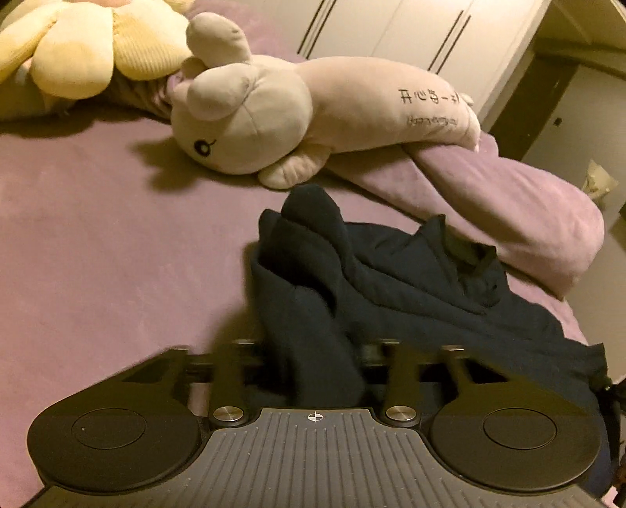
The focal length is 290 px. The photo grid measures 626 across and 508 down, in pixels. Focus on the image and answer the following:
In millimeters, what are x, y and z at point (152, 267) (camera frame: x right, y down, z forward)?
(-136, 8, 221)

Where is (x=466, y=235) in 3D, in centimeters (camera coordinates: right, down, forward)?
(26.4, -4.1, 46.0)

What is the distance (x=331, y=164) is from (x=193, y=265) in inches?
11.06

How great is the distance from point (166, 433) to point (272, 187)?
14.10 inches

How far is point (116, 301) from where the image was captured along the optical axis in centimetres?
18.5

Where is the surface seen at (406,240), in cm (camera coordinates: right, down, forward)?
(10.8, -2.1, 33.0)

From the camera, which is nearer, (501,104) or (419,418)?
(419,418)

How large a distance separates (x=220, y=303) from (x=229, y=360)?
0.148m

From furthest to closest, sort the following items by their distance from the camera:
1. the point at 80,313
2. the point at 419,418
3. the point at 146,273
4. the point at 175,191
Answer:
the point at 175,191 > the point at 146,273 > the point at 80,313 > the point at 419,418

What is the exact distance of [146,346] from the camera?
0.174 meters

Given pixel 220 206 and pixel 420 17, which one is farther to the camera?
pixel 420 17

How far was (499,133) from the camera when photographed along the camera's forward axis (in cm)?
279.4

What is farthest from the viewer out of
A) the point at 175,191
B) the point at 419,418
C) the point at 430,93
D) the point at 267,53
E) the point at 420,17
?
the point at 420,17

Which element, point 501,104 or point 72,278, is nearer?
point 72,278

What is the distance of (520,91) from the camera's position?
2463 millimetres

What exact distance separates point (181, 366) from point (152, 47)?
18.54 inches

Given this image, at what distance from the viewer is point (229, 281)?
248 mm

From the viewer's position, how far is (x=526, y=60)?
7.357ft

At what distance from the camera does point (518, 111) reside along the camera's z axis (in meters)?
2.488

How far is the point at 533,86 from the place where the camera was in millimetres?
2244

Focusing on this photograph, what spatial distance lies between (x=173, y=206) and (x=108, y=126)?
0.789ft

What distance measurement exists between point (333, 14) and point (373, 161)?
1629 mm

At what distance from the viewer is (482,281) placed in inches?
14.69
